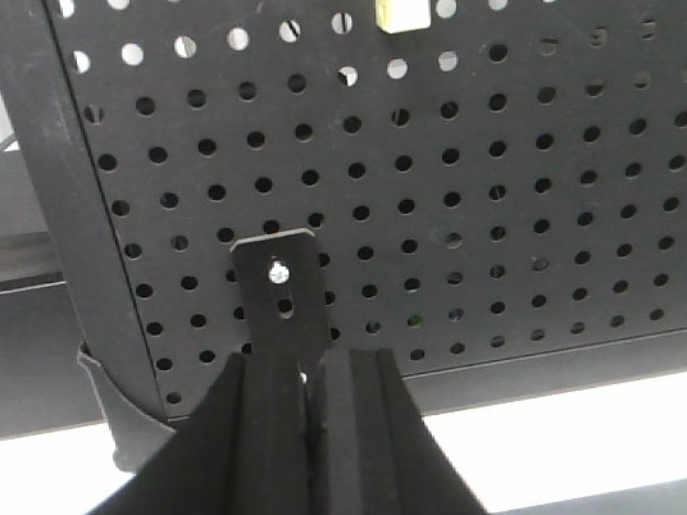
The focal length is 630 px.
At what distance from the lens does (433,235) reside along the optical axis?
0.223 metres

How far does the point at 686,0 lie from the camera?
19.9cm

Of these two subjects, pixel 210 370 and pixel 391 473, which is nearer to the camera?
pixel 391 473

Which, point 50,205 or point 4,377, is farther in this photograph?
point 4,377

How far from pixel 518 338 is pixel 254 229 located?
11.2 centimetres

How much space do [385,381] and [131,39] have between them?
0.438 feet

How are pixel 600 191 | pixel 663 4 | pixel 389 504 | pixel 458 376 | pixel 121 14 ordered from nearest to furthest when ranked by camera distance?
1. pixel 389 504
2. pixel 121 14
3. pixel 663 4
4. pixel 600 191
5. pixel 458 376

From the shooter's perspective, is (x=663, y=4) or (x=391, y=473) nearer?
(x=391, y=473)

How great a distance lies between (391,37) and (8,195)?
167 mm

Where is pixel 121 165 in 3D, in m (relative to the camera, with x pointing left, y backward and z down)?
(0.070, -0.196, -0.029)

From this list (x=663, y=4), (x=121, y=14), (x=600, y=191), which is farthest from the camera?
(x=600, y=191)

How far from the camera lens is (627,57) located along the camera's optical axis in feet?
0.665

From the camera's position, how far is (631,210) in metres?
0.232

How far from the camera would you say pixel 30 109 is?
0.184 m

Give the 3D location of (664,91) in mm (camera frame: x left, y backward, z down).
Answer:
(-104, -210, -54)

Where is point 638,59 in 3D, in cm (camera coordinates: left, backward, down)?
(-9.3, -20.4, -6.3)

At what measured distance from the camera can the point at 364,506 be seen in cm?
7.4

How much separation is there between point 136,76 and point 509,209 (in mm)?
130

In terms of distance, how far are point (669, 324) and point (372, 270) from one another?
0.399 feet

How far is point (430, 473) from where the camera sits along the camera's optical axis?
3.23 inches

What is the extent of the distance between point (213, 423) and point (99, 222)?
0.135 m

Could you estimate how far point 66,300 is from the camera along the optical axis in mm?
248

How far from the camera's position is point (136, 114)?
0.622 ft
